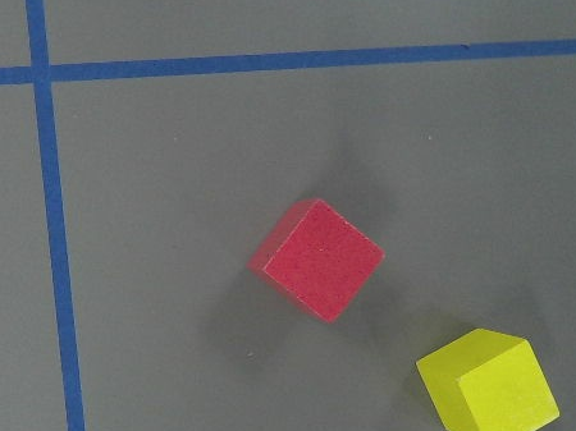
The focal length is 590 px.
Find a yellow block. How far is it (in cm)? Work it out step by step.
Position in the image: (484, 380)
Edge pixels: (440, 414), (538, 364)
Size in the image = √((538 − 440)² + (414 − 364)²) = 110 px
Physical size ≈ 6.7 cm
Depth = focal length × physical size / size in the image = 590 × 6.7 / 110 = 35.9 cm
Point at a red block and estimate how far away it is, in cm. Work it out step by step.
Position in the image: (316, 258)
Edge pixels: (288, 296), (345, 220)
Size in the image = √((345 − 288)² + (296 − 220)²) = 95 px
Physical size ≈ 5.2 cm
Depth = focal length × physical size / size in the image = 590 × 5.2 / 95 = 32.3 cm
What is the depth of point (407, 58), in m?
0.376
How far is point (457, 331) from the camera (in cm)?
38.8
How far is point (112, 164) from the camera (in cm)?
35.5
